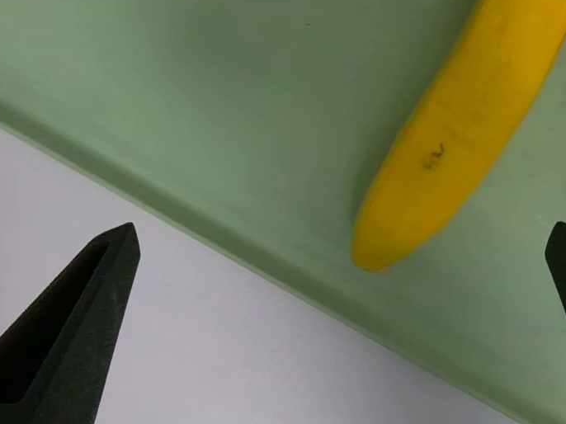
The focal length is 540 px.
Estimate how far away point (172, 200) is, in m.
0.237
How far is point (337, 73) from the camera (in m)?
0.211
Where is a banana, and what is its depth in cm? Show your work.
Pixel: (472, 110)
Edge pixels: (428, 89), (512, 134)
Size in the image = √((512 − 428)² + (134 − 89)²) = 95 px
Real size ≈ 3.1 cm
Depth = focal length × real size ÷ size in the image = 540 × 3.1 ÷ 95 = 17.6 cm
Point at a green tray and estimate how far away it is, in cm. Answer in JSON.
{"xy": [214, 81], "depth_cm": 21.9}
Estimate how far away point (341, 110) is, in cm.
21.4
